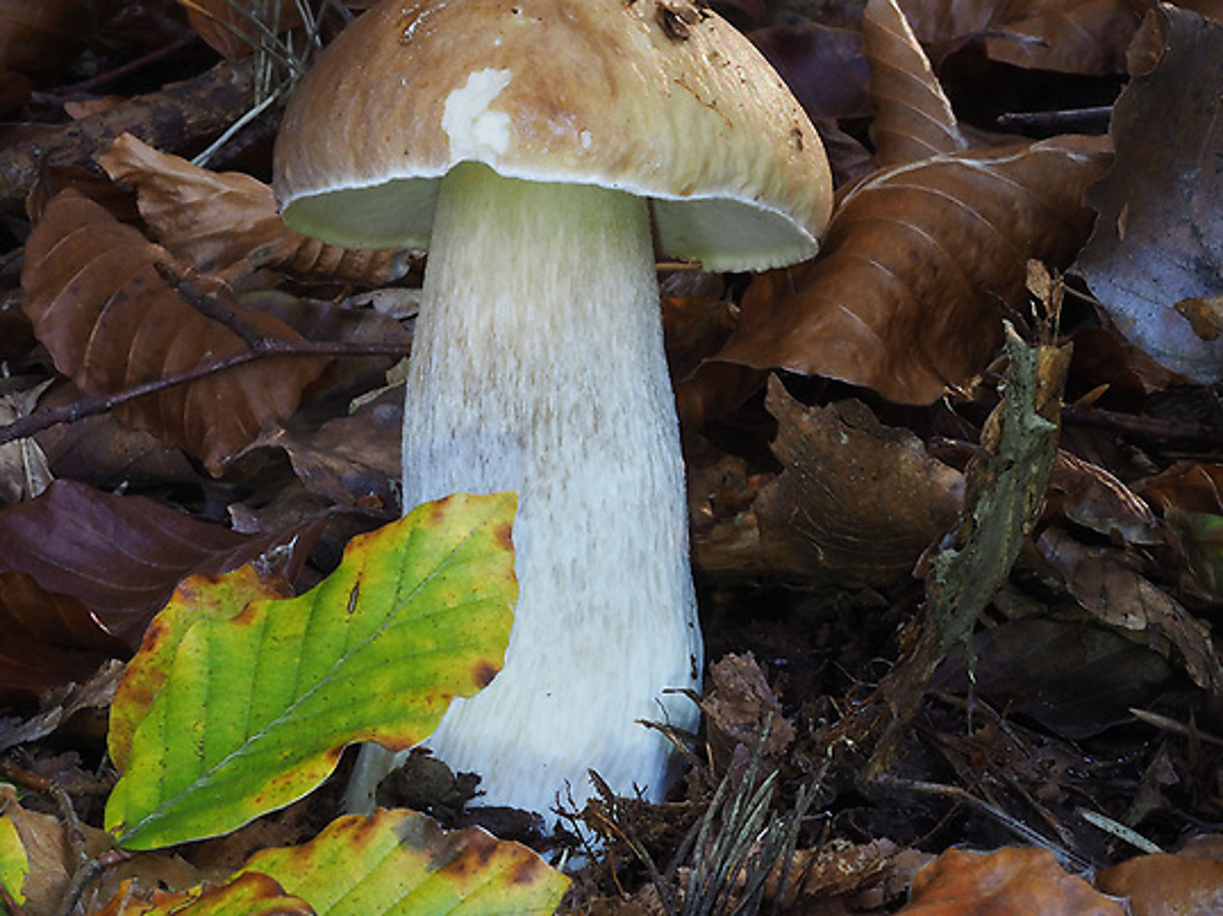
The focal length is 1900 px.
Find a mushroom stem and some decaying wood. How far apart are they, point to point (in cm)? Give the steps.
Mushroom stem: at (576, 476), depth ≈ 32.2 cm
Decaying wood: at (976, 542), depth ≈ 27.3 cm
Difference in the image plane ≈ 5.7 cm
Depth difference = 32.2 − 27.3 = 4.9 cm
Straight-line distance = √(difference in the image plane² + depth difference²) = √(5.7² + 4.9²) = 7.5 cm
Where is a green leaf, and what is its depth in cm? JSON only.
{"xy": [317, 671], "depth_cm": 25.8}
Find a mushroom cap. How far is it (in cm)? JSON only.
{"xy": [553, 107], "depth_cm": 28.3}
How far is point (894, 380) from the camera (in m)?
0.34
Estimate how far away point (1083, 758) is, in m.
0.31
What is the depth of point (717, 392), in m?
0.38
